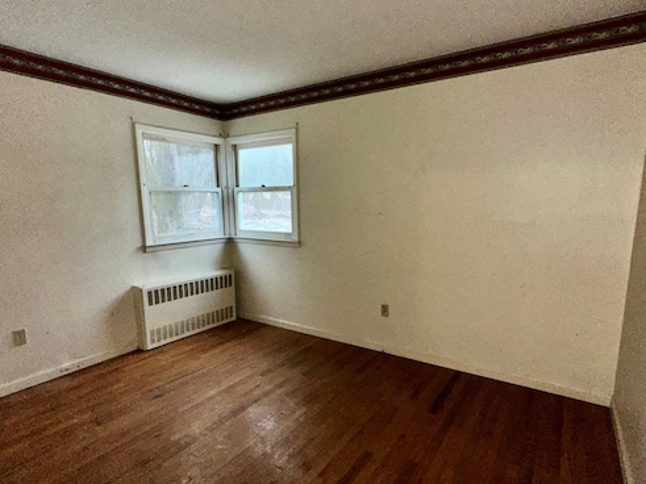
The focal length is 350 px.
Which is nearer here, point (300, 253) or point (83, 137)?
point (83, 137)

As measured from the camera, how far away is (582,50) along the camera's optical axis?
2.20 metres

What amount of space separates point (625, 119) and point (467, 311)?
5.13 ft

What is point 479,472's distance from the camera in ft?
5.66

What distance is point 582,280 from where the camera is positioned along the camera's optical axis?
228 centimetres

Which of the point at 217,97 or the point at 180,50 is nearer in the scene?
the point at 180,50

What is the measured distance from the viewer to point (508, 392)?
96.3 inches

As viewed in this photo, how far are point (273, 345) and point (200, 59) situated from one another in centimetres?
248

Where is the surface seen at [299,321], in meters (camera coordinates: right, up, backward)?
(-0.25, -0.85, -3.73)

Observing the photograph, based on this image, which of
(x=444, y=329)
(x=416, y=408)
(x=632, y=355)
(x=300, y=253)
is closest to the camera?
(x=632, y=355)

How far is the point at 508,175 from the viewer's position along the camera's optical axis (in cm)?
249

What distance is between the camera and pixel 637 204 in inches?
81.9

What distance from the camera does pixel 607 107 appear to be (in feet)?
7.02

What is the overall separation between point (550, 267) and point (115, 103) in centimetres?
365

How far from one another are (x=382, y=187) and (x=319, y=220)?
73cm

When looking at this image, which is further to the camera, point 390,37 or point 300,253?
point 300,253

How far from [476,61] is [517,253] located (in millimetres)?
1390

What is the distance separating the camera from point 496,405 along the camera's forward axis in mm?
2293

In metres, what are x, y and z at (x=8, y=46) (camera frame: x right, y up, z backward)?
(-2.08, 1.29, -2.47)

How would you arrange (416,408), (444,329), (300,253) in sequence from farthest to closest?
(300,253), (444,329), (416,408)

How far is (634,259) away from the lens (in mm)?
2013

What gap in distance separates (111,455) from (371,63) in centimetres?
311

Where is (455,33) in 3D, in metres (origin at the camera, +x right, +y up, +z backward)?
(0.85, 1.32, -2.30)
